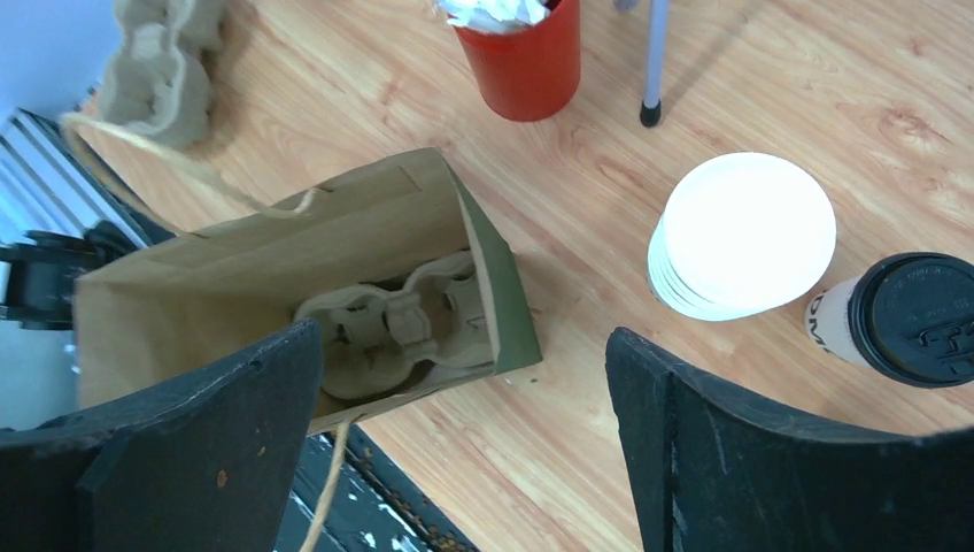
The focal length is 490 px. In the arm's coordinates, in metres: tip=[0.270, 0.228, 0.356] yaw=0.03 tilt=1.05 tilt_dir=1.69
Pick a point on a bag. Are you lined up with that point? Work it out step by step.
Bag: at (191, 298)
Spot straight below the gripper: (498, 340)
Error right in the picture ≈ -0.218 m
Error up in the picture ≈ 0.033 m
Picture right, in the arm's axes = (cos(yaw), sin(yaw)) = (cos(0.03), sin(0.03)) = (1.000, 0.030)
Picture up, in the arm's axes = (-sin(yaw), cos(yaw)) = (-0.030, 1.000)
Move = error right × picture right + error up × picture up = -0.218 × (1.000, 0.030) + 0.033 × (-0.030, 1.000) = (-0.219, 0.026) m
Goal = tip + move = (0.270, 0.228) + (-0.219, 0.026) = (0.051, 0.254) m
Distance to move = √((-0.219)² + 0.026²) = 0.221 m
Lined up (within 0.02 m)? 0.221 ≥ 0.02, so no
